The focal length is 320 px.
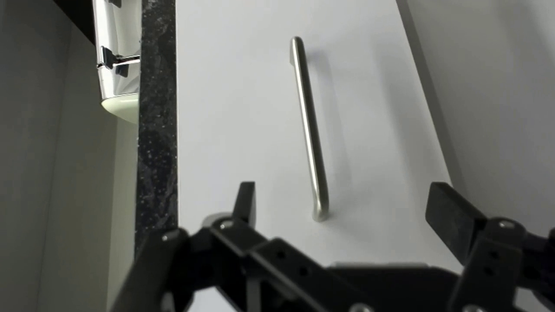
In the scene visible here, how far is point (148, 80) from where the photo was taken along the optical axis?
10.47 inches

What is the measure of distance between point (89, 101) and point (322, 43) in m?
0.929

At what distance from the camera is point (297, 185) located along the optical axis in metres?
0.176

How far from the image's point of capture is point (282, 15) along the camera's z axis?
0.706 ft

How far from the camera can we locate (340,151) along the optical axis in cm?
18.1

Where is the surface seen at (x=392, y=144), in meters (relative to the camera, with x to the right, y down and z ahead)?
(0.064, -0.007, 0.181)

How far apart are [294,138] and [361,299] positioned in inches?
4.75

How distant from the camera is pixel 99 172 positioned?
86.2 cm

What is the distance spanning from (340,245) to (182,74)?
14.2 centimetres

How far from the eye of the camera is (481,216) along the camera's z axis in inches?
4.95

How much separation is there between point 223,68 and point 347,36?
8.3cm

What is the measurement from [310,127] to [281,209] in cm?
4.9

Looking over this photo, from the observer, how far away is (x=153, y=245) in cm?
10.3

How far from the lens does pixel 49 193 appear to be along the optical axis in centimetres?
83.8

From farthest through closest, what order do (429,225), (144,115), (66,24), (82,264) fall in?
(66,24) > (82,264) > (144,115) > (429,225)

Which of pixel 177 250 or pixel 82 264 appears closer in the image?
pixel 177 250

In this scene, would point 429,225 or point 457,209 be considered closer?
point 457,209

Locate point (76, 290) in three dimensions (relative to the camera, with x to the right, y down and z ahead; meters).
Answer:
(-0.493, 0.324, 0.773)

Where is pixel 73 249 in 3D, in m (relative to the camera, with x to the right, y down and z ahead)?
(-0.519, 0.233, 0.800)

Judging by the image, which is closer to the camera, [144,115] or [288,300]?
[288,300]

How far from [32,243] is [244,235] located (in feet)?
2.930

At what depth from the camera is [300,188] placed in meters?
0.176

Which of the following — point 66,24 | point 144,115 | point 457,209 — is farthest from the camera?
point 66,24
